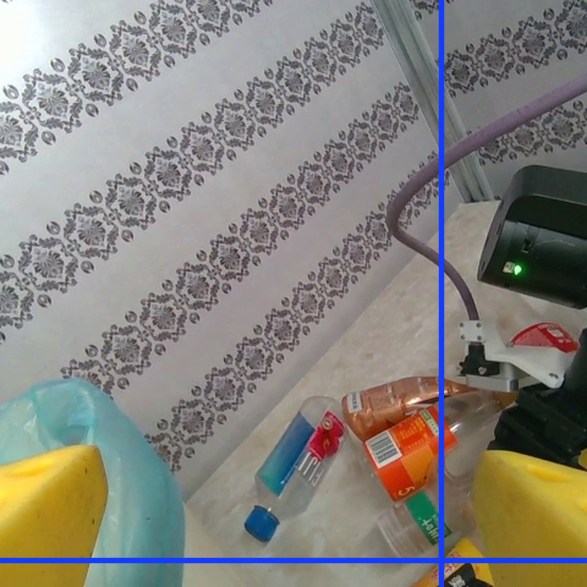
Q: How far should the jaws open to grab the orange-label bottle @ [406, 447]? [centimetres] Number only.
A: 5.4
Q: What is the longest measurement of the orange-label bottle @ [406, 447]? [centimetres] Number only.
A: 7.6
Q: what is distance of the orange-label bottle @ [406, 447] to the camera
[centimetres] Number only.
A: 42.1
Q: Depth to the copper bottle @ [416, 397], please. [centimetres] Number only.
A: 47.1
